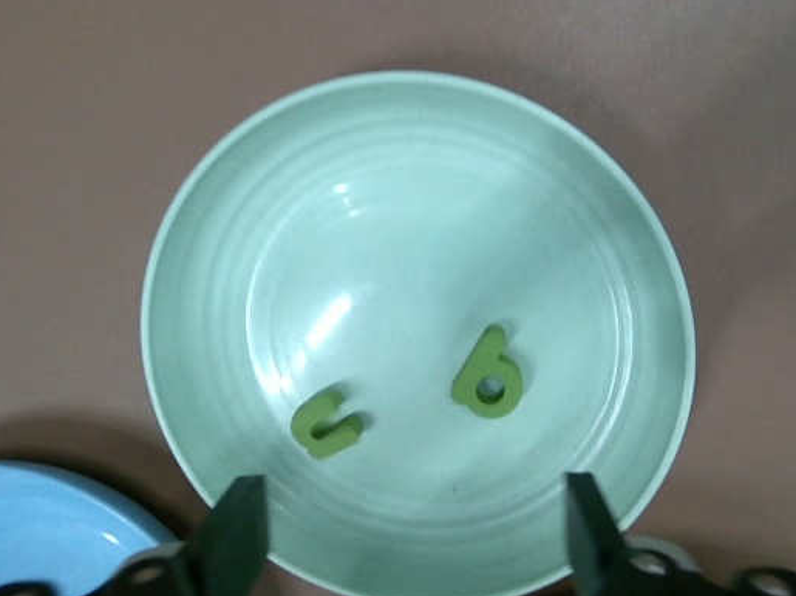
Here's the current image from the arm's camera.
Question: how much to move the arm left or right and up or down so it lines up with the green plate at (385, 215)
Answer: Left 15 millimeters / up 73 millimeters.

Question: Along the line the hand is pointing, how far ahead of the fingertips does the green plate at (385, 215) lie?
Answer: 69 millimeters.

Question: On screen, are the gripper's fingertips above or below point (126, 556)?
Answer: Above.

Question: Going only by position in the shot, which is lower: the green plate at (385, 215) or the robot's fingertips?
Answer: The robot's fingertips.

